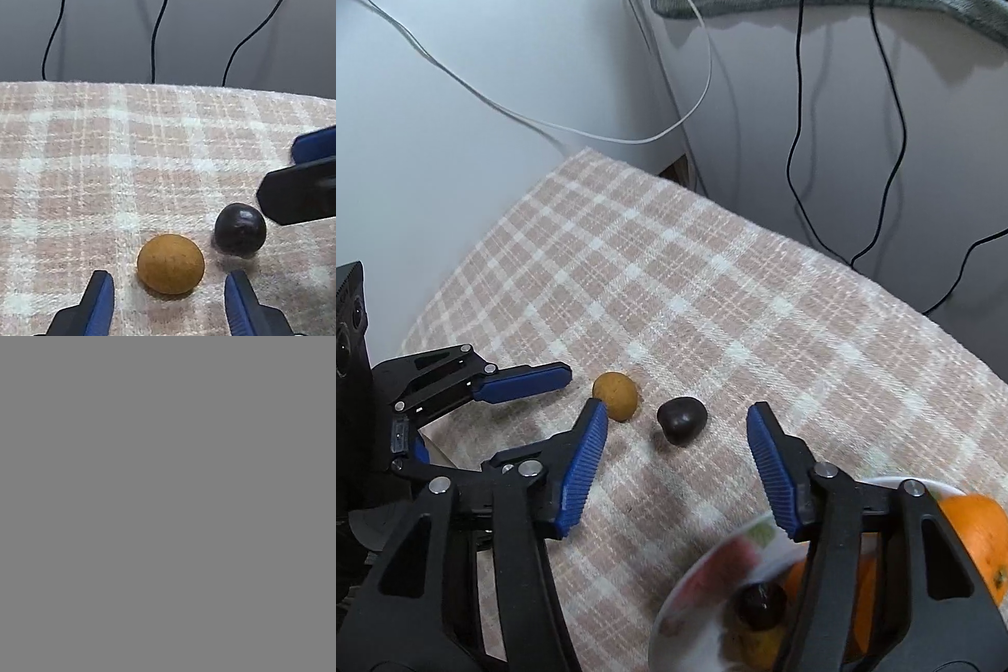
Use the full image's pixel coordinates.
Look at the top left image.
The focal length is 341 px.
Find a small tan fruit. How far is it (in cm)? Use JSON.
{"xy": [170, 264], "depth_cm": 13.0}
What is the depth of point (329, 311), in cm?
15.0
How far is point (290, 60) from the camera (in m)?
0.451
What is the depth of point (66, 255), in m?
0.143
